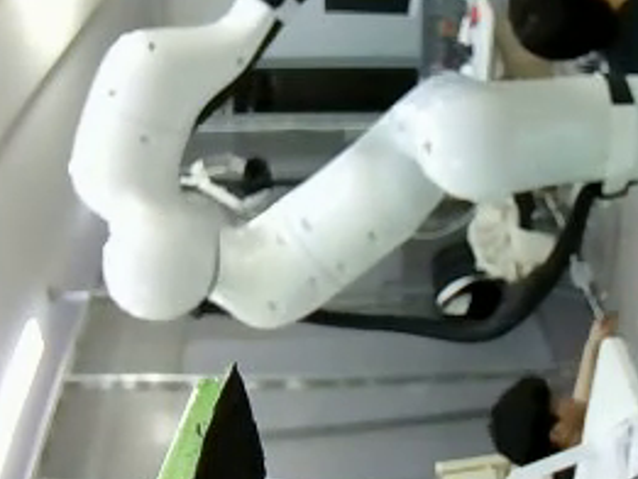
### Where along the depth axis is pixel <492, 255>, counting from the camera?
392.1 cm

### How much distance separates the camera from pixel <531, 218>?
396.0 cm

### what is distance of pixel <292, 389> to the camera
384.3 cm

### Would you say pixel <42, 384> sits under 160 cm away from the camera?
no

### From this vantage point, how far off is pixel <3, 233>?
340.1 cm

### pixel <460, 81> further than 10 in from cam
yes

